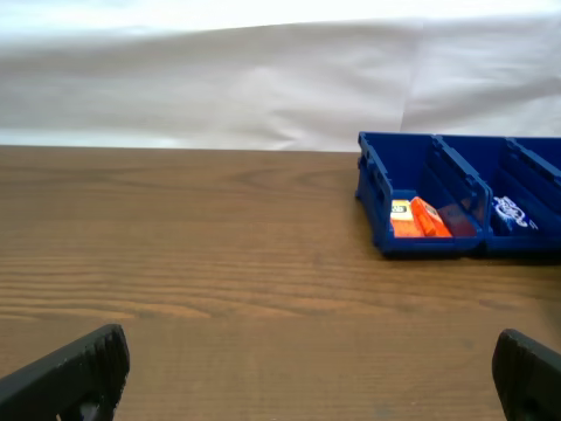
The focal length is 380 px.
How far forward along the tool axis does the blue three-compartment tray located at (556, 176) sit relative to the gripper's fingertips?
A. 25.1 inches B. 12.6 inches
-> B.
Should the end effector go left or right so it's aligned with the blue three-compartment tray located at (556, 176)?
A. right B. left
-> A.
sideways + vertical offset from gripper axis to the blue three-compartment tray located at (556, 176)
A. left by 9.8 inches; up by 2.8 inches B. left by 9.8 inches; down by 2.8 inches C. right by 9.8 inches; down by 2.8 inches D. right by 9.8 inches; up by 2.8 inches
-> C.
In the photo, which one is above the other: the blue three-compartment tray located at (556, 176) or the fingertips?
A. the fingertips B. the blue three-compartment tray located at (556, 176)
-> B.
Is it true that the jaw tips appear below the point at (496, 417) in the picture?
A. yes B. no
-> B.
